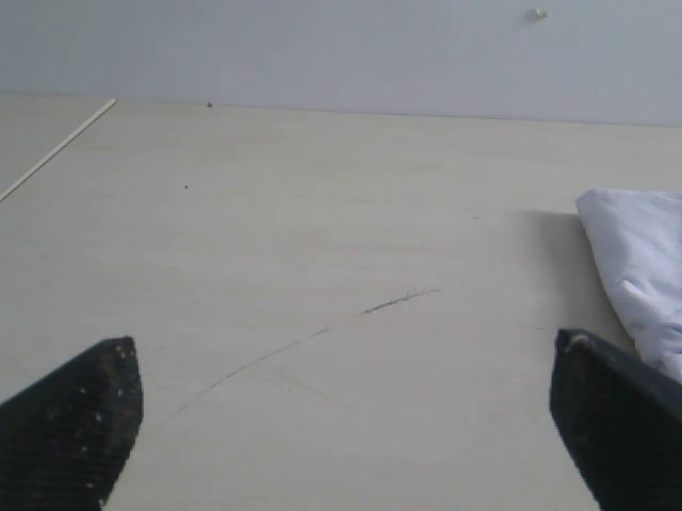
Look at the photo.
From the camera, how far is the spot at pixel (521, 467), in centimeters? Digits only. 28.2
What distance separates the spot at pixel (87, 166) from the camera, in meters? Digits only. 0.547
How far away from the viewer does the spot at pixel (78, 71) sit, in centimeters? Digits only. 67.6
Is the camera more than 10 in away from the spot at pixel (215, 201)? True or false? true
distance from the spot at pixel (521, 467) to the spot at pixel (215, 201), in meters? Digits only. 0.338
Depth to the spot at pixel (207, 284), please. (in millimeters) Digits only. 399
